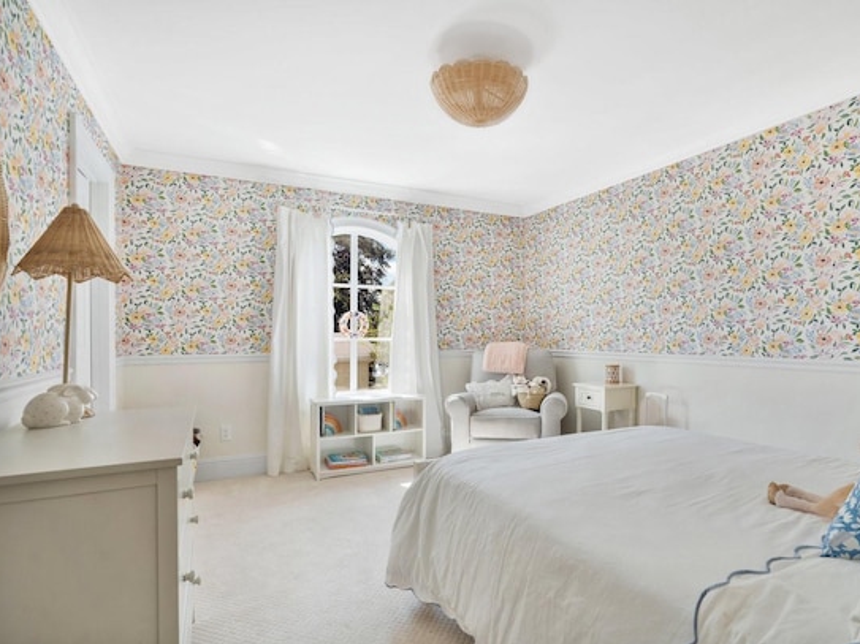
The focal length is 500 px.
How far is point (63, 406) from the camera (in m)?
1.53
